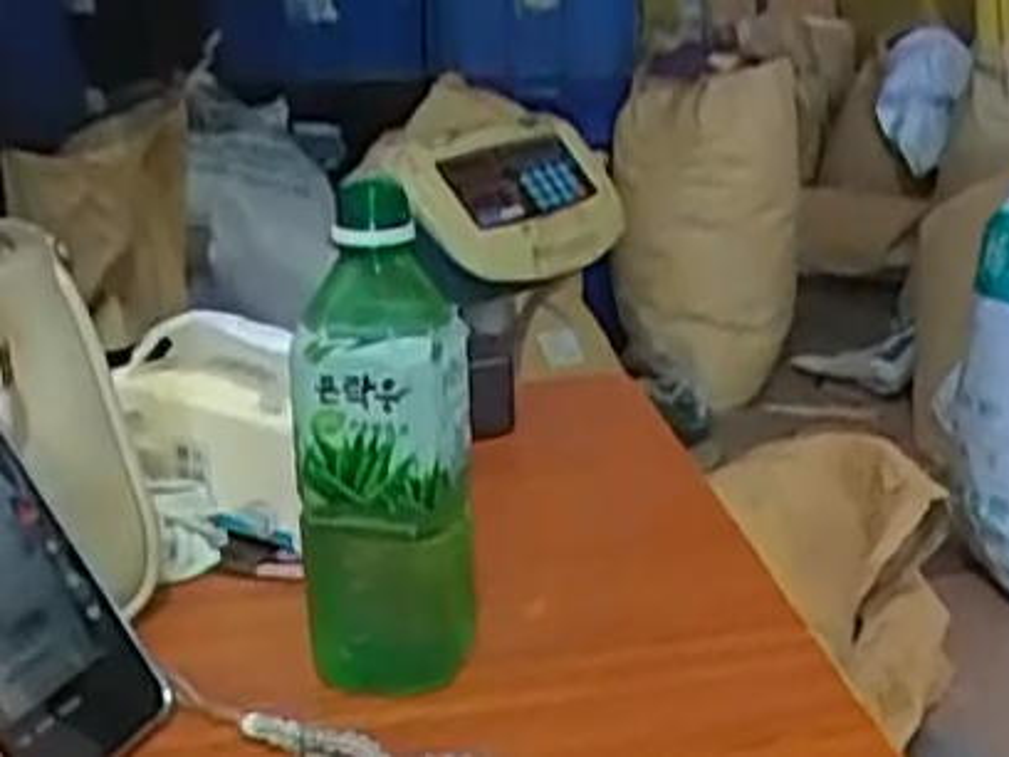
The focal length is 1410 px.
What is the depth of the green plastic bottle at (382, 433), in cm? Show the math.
Opposite edges: (372, 175), (391, 693)
Actual size ≈ 21.1 cm
Size in the image = √((391 - 372)² + (693 - 175)²) = 518 px
Depth = focal length · actual size / size in the image = 1410 · 21.1 / 518 = 57.4 cm
